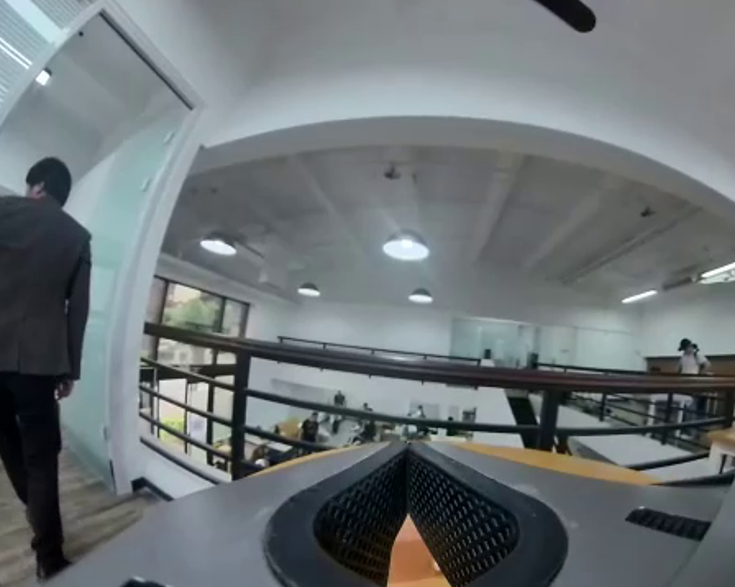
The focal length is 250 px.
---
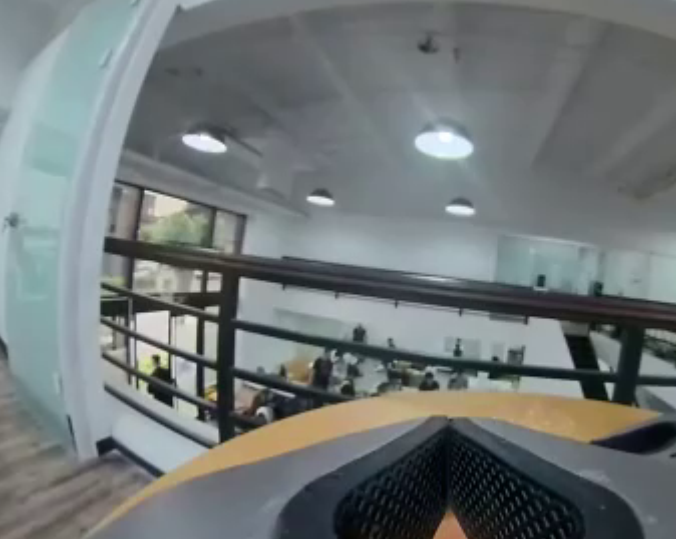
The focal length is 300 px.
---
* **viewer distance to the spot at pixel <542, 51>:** 2.23 m
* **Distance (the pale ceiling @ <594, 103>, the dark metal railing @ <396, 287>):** 4.06 m
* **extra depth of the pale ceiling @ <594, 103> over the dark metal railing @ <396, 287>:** 1.78 m
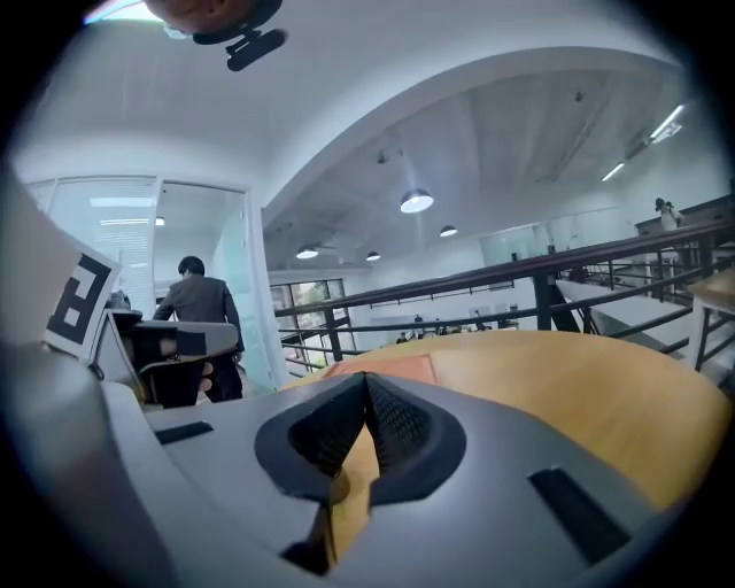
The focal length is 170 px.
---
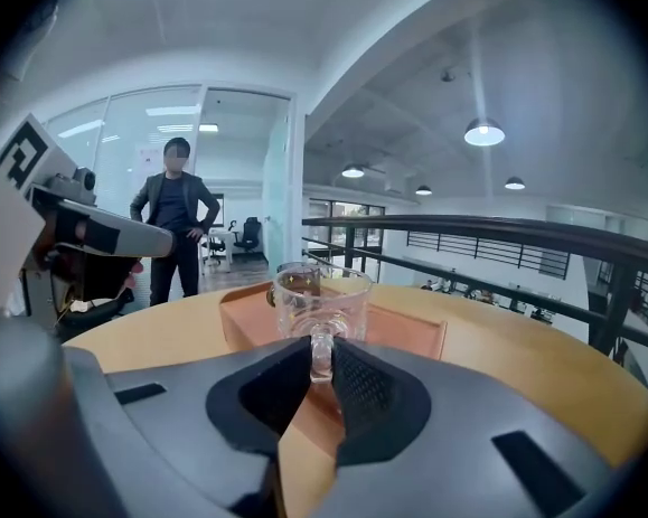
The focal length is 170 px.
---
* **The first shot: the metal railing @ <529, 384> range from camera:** 0.74 m
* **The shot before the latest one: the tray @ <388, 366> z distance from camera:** 0.36 m
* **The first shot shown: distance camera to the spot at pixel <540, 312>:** 5.29 m
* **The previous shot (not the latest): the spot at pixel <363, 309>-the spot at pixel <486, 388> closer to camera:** The spot at pixel <486, 388>
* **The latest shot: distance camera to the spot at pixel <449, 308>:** 0.33 m
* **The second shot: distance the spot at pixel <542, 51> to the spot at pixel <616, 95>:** 1.23 m
